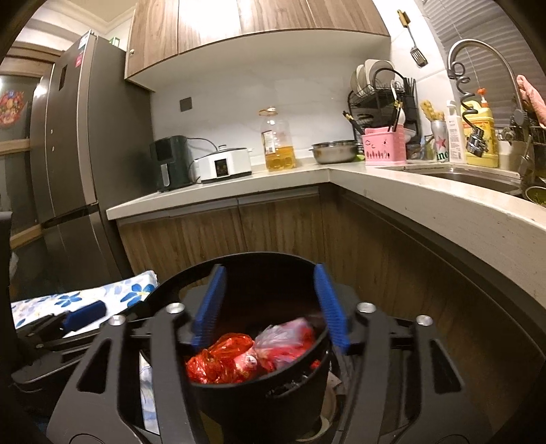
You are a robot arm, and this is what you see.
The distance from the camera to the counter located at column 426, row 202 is 18.7 cm.
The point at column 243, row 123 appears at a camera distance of 116.3 cm.
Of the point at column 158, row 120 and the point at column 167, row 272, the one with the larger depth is the point at column 158, row 120.
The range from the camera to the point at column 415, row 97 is 71.4 cm.
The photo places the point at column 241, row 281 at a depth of 31.2 cm.
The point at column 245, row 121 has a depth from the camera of 116.1 cm.
